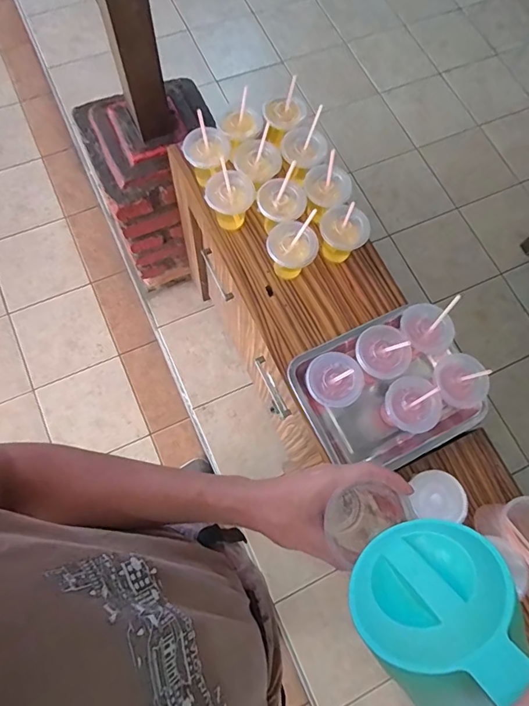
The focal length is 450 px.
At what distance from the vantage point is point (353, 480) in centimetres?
41.9

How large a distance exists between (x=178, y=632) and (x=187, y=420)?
1172 mm

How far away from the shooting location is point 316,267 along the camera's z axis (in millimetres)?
895

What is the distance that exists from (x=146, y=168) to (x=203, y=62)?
1016 millimetres

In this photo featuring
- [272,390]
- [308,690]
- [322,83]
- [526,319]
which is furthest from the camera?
[322,83]

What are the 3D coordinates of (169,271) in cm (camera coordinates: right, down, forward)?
(-30.4, -26.1, 142.4)

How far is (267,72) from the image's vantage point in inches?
71.27

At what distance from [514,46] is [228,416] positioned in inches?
75.90

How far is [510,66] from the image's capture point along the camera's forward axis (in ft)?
6.001

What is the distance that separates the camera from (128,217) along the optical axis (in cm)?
110.4

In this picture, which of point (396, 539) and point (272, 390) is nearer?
point (396, 539)

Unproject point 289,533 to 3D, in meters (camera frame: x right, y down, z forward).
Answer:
(0.023, 0.169, 0.416)

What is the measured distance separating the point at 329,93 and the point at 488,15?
2.652 feet

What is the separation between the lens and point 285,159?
0.859 meters

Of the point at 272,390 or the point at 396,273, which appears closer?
the point at 272,390

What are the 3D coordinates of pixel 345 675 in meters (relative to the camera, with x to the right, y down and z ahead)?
(0.215, 0.862, 1.190)

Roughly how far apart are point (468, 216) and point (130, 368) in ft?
4.380

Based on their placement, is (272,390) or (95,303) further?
(95,303)

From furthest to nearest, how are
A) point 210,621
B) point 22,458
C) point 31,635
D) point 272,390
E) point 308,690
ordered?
point 308,690, point 272,390, point 22,458, point 210,621, point 31,635

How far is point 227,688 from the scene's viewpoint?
33.8 centimetres

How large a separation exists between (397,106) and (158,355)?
1.366 meters

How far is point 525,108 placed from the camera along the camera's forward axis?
1.785 m

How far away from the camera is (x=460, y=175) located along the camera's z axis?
1694 mm
